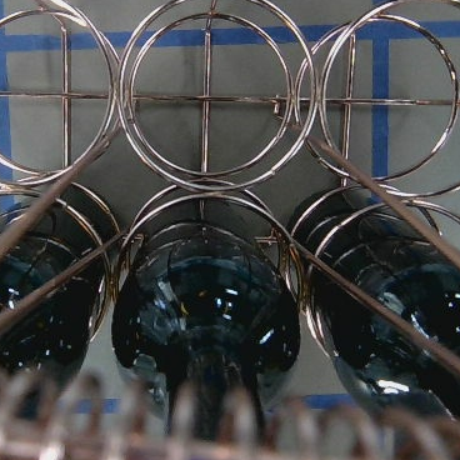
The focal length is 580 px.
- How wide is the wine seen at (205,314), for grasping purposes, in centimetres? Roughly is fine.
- 7 centimetres.
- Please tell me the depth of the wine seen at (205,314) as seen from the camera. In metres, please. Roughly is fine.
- 0.19 metres.
